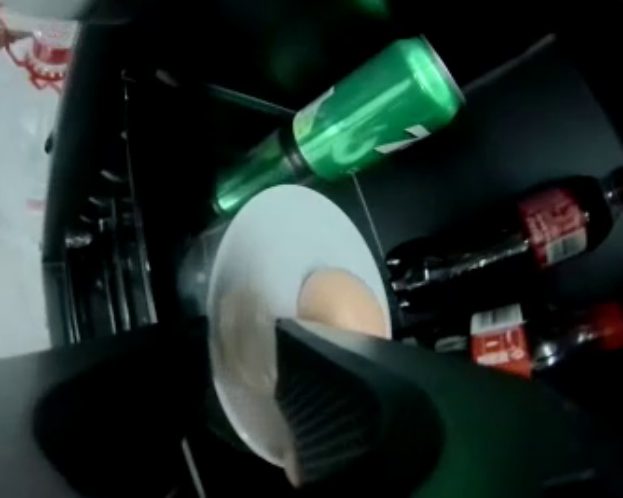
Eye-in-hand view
how far is the green can seen at (353, 127) from pixel (338, 116) in real life
=> about 1.3 cm
Estimate the camera's range to the green can seen at (353, 127).
=> about 17.9 cm
Find the real distance, not the image one, between pixel (444, 120) and pixel (388, 62).
=> about 5.1 cm
Estimate the distance between the camera and pixel (353, 99).
=> about 17.1 cm
Find which of pixel (388, 62) and pixel (334, 105) lies farther from the camera.
=> pixel (334, 105)
how far apart pixel (366, 107) and pixel (360, 84)
=> about 1.6 cm
